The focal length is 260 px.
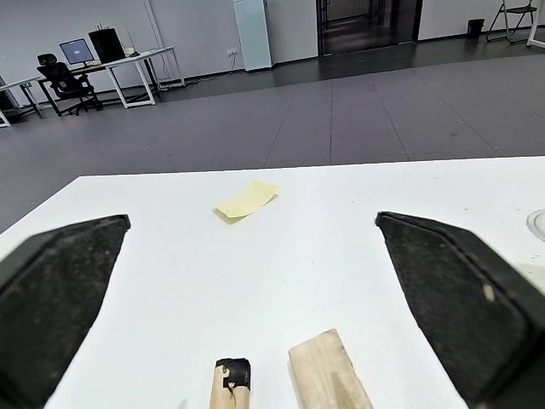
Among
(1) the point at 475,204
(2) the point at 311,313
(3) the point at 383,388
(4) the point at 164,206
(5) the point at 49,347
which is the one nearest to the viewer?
(5) the point at 49,347

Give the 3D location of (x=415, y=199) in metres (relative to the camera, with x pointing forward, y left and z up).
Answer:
(0.321, -0.184, 0.017)

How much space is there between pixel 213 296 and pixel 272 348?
83 mm

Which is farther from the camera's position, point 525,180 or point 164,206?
point 164,206

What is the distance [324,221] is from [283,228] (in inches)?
2.03

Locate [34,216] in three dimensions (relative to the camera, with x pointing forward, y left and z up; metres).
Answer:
(0.503, 0.458, -0.005)

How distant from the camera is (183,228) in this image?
14.28 inches

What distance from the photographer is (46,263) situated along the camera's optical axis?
6.1 cm

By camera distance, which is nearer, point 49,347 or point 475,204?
point 49,347

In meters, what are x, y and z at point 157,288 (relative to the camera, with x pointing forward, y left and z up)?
(0.281, 0.121, -0.081)

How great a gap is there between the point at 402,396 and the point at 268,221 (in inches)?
8.84

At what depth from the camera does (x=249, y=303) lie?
24.3cm

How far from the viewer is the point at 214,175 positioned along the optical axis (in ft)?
1.592

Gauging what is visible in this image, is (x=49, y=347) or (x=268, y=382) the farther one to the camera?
(x=268, y=382)

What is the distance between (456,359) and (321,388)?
0.443 ft

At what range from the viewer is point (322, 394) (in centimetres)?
16.7

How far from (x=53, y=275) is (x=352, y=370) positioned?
18.0cm

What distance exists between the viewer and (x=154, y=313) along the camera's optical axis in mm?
254

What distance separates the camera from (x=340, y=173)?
1.340ft

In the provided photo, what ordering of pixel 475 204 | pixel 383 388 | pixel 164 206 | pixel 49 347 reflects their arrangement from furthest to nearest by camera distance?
pixel 164 206, pixel 475 204, pixel 383 388, pixel 49 347

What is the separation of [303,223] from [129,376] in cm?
22.9

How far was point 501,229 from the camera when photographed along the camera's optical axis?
0.259 meters

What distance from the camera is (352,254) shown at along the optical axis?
270mm
